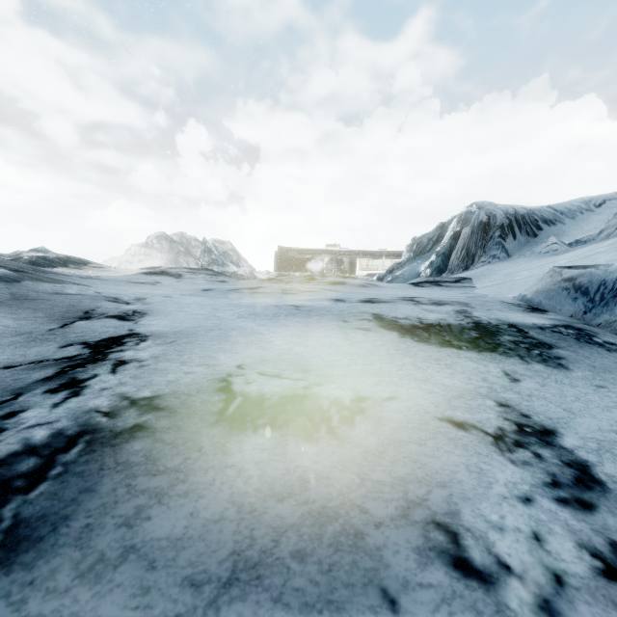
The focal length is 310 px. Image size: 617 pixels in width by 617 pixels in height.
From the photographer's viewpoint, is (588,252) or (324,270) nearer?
(588,252)

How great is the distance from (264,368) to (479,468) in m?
0.84

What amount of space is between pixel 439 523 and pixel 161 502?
611 millimetres

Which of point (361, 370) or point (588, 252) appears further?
point (588, 252)

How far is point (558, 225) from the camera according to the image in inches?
436

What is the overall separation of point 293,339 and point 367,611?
1.42 m

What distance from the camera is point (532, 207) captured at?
457 inches

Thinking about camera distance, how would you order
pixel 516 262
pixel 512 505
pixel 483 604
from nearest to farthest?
1. pixel 483 604
2. pixel 512 505
3. pixel 516 262

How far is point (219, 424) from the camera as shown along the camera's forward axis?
37.3 inches

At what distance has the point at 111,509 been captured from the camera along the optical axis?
671mm

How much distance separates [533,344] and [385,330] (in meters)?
1.01

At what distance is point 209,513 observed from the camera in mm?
680

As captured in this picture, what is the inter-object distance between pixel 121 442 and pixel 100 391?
324 millimetres

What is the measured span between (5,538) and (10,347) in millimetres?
1500

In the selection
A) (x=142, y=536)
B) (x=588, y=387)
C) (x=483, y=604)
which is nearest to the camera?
(x=483, y=604)

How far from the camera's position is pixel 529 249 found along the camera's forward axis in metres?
9.97

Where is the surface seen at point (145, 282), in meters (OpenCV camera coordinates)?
(-3.30, -0.52, 6.24)

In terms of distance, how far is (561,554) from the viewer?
61 cm

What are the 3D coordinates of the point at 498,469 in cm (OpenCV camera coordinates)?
(51, 44, 83)

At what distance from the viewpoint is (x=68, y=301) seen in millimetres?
2785

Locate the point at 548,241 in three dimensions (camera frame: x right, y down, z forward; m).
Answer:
(7.13, -2.00, 9.19)

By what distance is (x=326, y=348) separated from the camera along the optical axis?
1.73m

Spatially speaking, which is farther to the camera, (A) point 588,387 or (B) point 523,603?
(A) point 588,387
